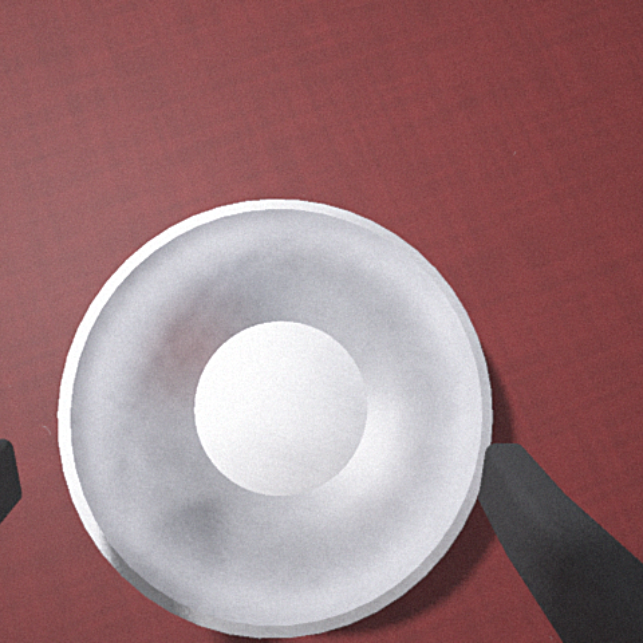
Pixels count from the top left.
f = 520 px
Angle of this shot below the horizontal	78°
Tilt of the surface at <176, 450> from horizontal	36°
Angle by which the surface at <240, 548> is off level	45°
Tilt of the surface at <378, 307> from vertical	44°
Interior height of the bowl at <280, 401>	4cm
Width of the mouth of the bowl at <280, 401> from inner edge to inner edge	12cm
